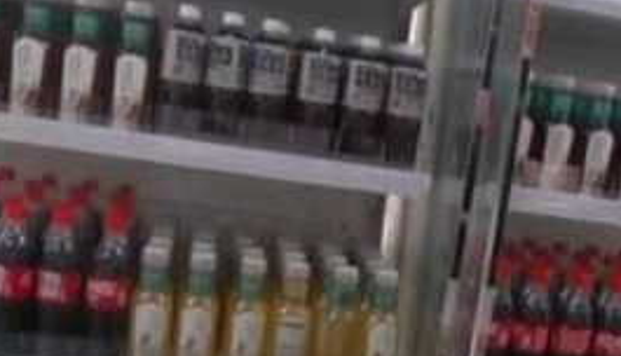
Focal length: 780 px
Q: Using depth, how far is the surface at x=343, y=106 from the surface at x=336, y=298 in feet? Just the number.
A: 1
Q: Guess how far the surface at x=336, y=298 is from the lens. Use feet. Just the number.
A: 4
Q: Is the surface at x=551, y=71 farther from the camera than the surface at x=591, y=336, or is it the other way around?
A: surface at x=551, y=71
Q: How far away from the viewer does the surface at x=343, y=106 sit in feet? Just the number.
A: 4
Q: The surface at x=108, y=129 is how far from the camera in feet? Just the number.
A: 4
